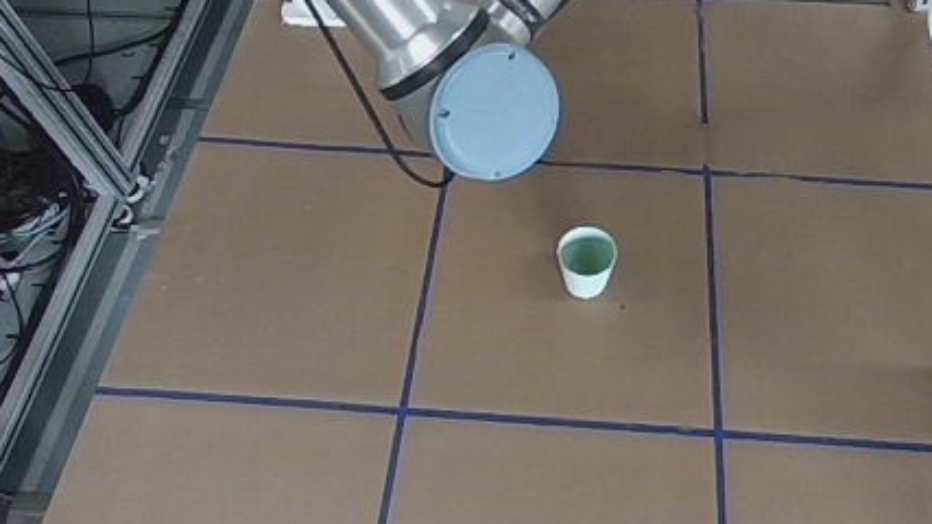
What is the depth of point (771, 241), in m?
1.166
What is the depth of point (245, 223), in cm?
118.4
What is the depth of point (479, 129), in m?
0.670
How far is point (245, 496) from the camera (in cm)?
96.1
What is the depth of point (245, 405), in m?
1.025
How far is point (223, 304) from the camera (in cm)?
110.9
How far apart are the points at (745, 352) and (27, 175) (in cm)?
188.6
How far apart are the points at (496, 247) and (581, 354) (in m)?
0.202
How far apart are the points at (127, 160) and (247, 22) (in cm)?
96.1
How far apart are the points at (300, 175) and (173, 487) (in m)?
0.466
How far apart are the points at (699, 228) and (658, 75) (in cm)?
30.2
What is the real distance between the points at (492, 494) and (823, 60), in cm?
89.1
